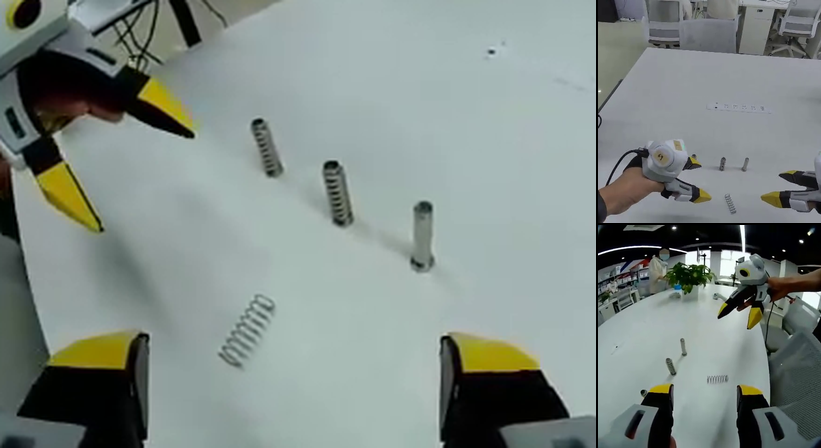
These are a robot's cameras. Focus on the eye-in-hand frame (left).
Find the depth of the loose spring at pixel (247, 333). Approximately 264 millimetres.
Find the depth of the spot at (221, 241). Approximately 326 millimetres.
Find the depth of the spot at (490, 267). Approximately 252 millimetres.
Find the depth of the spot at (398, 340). Approximately 237 millimetres.
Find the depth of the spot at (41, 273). Approximately 348 millimetres.
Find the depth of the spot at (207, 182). Approximately 384 millimetres.
